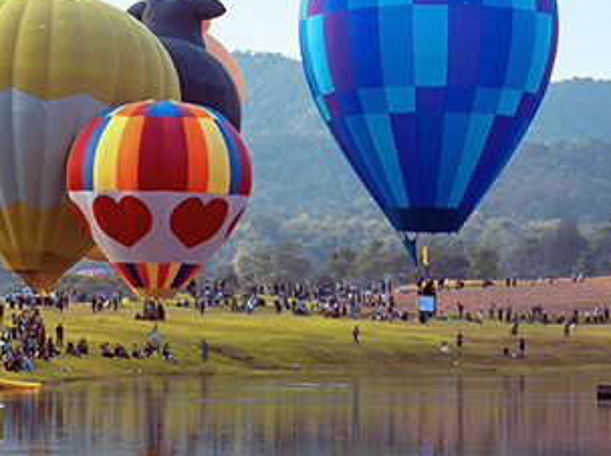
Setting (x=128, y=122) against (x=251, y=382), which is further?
(x=251, y=382)

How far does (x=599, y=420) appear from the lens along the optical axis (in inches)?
1970

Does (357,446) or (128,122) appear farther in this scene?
(128,122)

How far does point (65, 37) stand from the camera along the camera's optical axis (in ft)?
195

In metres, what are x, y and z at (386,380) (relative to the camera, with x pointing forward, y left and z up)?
(75.79, -3.55, -6.75)

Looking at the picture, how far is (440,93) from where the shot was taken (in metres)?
54.6

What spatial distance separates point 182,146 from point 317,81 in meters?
5.19

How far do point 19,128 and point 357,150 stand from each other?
39.0ft

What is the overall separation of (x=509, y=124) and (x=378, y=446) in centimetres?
1982

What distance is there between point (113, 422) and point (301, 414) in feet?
21.9

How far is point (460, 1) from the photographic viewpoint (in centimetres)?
5421

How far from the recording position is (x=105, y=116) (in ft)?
192

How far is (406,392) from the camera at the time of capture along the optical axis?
65.0 meters

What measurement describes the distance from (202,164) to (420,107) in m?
8.20

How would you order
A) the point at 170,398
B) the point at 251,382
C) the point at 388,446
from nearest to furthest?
1. the point at 388,446
2. the point at 170,398
3. the point at 251,382

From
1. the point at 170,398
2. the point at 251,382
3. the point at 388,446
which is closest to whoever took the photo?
the point at 388,446

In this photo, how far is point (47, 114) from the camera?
194ft

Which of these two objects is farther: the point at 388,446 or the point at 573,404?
the point at 573,404

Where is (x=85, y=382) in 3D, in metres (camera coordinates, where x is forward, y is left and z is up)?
(65.57, 8.54, -6.01)

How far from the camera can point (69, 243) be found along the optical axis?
203ft

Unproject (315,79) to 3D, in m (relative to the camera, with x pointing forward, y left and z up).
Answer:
(58.67, -0.34, 5.12)

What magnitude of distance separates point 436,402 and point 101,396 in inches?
446

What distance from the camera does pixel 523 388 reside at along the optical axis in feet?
228
